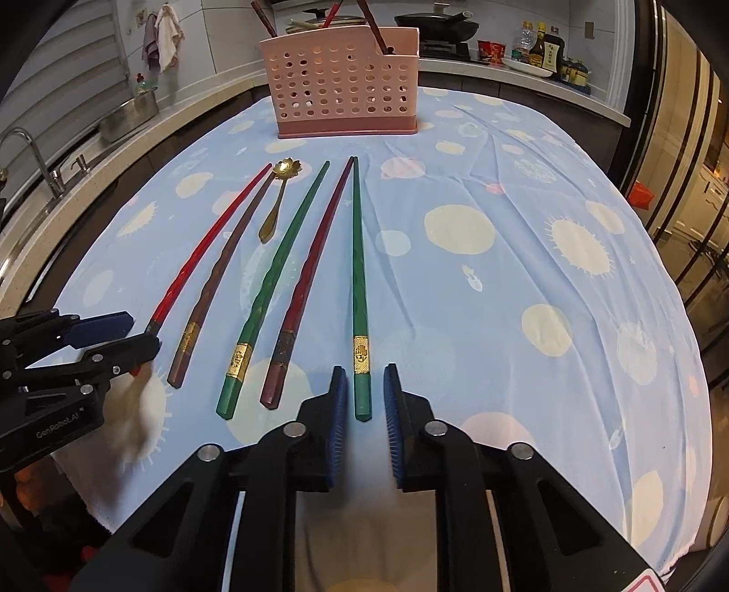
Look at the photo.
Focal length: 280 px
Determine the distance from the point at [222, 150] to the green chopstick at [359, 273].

12.7 inches

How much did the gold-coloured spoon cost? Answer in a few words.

Can't tell from the photo

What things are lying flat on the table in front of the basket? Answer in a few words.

Five chopsticks and a spoon

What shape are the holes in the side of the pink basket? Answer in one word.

Round

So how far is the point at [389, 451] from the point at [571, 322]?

5.0 inches

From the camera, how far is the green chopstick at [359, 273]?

6.5 inches

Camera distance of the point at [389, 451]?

4.2 inches

